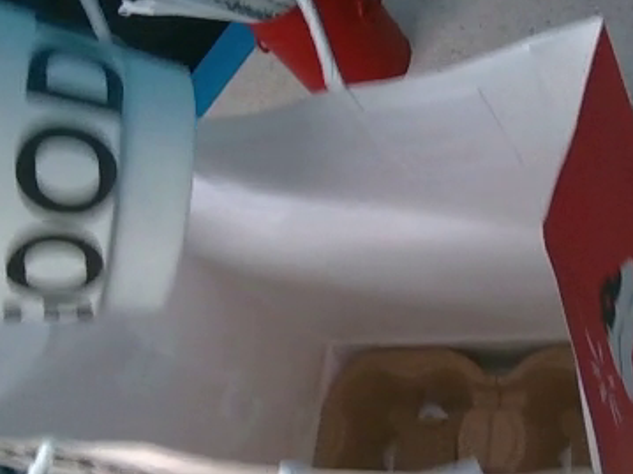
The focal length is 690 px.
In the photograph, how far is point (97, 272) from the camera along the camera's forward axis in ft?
0.502

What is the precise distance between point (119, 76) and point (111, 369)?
6.11 inches

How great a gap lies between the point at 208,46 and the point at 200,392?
20.41 inches

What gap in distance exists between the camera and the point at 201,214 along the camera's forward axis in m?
0.297

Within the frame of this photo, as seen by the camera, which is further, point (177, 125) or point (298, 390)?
point (298, 390)

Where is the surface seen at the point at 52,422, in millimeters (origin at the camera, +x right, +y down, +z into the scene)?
(-90, 64, 247)

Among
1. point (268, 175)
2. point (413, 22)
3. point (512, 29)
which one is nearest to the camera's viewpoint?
point (268, 175)

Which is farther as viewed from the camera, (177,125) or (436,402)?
(436,402)

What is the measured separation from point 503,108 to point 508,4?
39.1 cm

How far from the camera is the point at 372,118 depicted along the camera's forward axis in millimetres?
212

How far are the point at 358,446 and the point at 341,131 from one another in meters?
0.244

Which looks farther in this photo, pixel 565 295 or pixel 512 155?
pixel 512 155

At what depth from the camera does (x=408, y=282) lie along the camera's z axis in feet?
1.075

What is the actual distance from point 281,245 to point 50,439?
0.462ft

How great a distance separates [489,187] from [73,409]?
16.8 centimetres

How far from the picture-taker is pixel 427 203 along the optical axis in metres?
0.253

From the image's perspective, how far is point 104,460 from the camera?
0.631 ft

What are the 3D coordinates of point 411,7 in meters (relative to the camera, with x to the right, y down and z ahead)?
(0.083, -0.198, 0.604)

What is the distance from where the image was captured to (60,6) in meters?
0.666

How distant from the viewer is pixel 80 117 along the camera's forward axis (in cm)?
14.6

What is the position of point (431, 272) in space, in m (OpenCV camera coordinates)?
(0.053, 0.016, 0.313)

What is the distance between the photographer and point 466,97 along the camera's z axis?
194mm

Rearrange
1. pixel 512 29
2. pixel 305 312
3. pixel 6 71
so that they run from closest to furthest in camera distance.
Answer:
pixel 6 71 < pixel 305 312 < pixel 512 29
